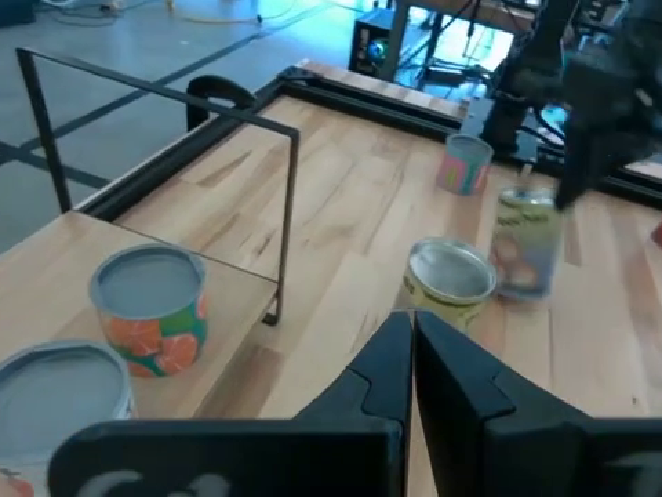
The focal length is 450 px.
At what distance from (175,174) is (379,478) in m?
0.549

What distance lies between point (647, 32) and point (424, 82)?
8.988 ft

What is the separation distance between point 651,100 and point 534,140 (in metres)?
0.414

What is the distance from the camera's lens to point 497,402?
6.0 centimetres

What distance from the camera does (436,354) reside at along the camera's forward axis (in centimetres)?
8.0

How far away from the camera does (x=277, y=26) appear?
12.645 ft

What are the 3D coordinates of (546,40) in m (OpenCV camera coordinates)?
(0.283, -0.272, 0.562)

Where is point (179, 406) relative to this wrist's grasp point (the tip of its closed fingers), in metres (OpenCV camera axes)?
(-0.111, 0.076, 0.172)

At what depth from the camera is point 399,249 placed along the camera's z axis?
19.37 inches

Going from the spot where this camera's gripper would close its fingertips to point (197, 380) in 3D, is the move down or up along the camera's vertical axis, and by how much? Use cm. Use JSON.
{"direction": "down", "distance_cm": 6.5}

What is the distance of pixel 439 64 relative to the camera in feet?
9.984

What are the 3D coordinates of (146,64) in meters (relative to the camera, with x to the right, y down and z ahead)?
(-1.145, -1.153, 2.902)

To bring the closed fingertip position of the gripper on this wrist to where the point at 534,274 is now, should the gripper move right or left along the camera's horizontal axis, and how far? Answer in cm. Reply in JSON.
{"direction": "right", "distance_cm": 17.9}

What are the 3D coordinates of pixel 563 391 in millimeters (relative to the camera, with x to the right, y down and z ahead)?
(204, 125, 372)

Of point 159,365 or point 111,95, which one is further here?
point 111,95

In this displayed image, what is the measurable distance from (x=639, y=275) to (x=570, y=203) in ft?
0.732

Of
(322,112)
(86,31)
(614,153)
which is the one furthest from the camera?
(86,31)

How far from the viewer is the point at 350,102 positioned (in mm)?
734

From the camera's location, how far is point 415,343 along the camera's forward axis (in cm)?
8.9

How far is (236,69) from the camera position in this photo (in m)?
3.036

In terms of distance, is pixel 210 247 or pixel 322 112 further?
pixel 322 112

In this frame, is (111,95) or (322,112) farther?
(111,95)

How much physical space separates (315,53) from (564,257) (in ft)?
11.175

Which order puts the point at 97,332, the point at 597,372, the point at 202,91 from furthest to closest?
1. the point at 202,91
2. the point at 597,372
3. the point at 97,332

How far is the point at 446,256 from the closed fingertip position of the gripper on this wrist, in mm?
249

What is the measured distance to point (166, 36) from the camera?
332.5 cm

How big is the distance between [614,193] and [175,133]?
211.3 cm
